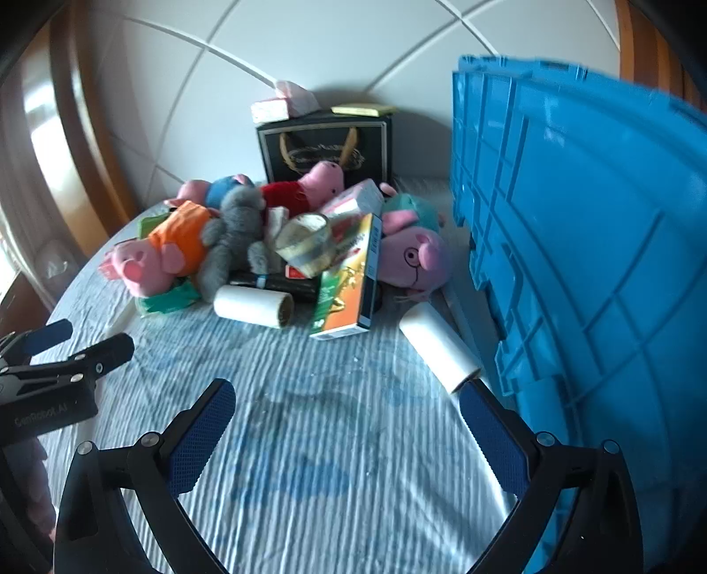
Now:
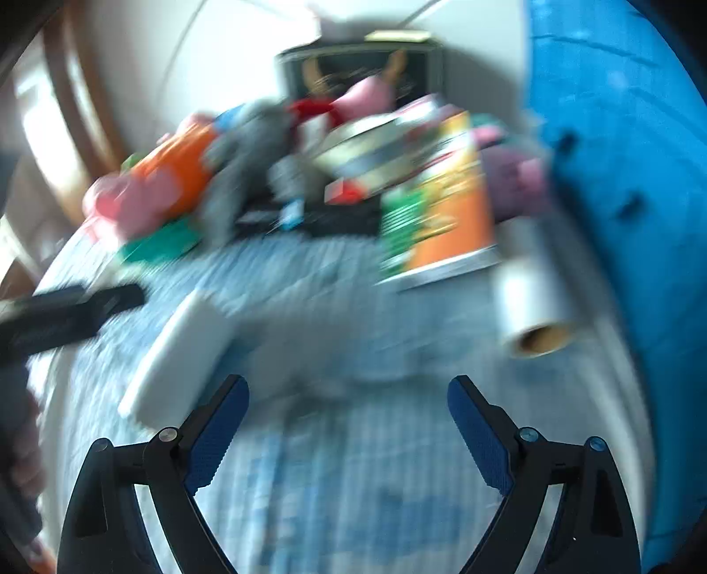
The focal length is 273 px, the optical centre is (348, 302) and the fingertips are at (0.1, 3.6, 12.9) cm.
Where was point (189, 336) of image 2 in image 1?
[196, 366]
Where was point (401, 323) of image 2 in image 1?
[323, 361]
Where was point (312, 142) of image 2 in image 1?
[276, 228]
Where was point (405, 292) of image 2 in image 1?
[327, 341]
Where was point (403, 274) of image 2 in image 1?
[323, 332]
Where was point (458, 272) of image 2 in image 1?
[350, 334]
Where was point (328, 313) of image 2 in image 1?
[279, 353]
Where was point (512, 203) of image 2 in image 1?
[410, 276]
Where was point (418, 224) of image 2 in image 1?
[334, 300]
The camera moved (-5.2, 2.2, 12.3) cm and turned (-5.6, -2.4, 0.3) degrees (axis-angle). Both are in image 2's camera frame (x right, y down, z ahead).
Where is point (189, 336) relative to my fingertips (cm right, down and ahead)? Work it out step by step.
Match in image 1: (196, 366)
Lens distortion: too large to triangulate
Depth ~ 15.6 cm
Right of the camera ~ -10.4 cm
Down from the camera ~ 2.2 cm
From the fingertips = (right, down, depth) - fingertips = (-10.4, 2.2, 15.6) - (0.1, 3.6, 12.9) = (-10.5, -1.4, 2.7) cm
Between the fingers? no
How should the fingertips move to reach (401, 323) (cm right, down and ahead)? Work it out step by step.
Match in image 1: (323, 361)
Lens distortion: small
Corrected for the turn = (323, 361) rotated by (5.6, 2.4, -0.3) degrees = (335, 334)
Disparity in x = 335 - 401 = -66 px
Pixels from centre = 335 - 348 = -13 px
Depth = (focal length * move right - pixels from centre * move ahead) / disparity = (273 * (-5.2) - (-13) * 12.3) / (-66) = (-1419.6 - (-159.9)) / (-66) = -1259.7 / (-66) = 19.1 cm
Right of the camera = (x - centre x) * depth / focal length = (401 - 348) * 19.1 / 273 = 3.7 cm
Down from the camera = (y - centre y) * depth / focal length = (323 - 302) * 19.1 / 273 = 1.5 cm
From the fingertips = (right, down, depth) - fingertips = (3.7, 1.5, 19.1) - (0.1, 3.6, 12.9) = (3.6, -2.1, 6.2) cm
Between the fingers? no
